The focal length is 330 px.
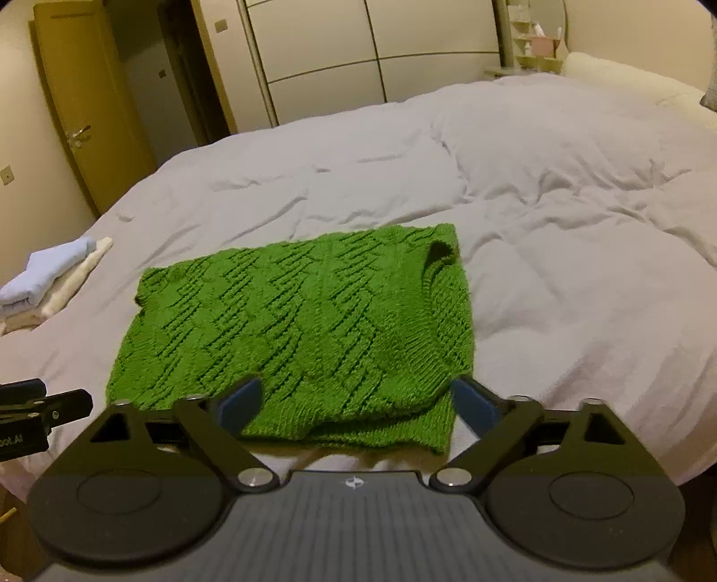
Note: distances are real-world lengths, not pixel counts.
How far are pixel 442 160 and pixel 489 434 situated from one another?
2.192ft

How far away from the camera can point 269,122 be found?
2.050 metres

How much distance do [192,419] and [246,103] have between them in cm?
244.5

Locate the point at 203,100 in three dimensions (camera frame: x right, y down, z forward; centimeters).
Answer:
(-165.3, -219.3, 286.5)

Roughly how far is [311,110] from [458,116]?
166.2 centimetres

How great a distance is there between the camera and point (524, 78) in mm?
1014

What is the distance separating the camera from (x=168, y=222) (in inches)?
26.00

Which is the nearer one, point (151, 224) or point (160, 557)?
point (160, 557)

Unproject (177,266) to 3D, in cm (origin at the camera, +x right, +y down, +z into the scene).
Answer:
(-24.2, -5.1, 40.5)

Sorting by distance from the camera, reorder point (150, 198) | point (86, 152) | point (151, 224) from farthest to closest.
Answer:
point (86, 152) → point (150, 198) → point (151, 224)

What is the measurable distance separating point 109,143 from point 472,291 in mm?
2439

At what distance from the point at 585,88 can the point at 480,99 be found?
38.5 cm

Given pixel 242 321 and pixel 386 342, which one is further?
pixel 242 321

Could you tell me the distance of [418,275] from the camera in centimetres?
31.8

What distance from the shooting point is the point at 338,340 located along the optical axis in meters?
0.273

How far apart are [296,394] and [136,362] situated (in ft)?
0.647

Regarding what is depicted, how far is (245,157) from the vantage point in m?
0.921

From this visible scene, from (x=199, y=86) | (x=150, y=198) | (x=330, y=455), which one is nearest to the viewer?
(x=330, y=455)

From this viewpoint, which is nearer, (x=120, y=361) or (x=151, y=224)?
(x=120, y=361)

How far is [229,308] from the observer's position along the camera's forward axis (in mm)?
331

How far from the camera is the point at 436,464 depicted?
0.709 feet

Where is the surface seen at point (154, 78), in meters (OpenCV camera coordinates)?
(-2.128, -2.376, 2.442)

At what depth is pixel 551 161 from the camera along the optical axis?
47.1 cm
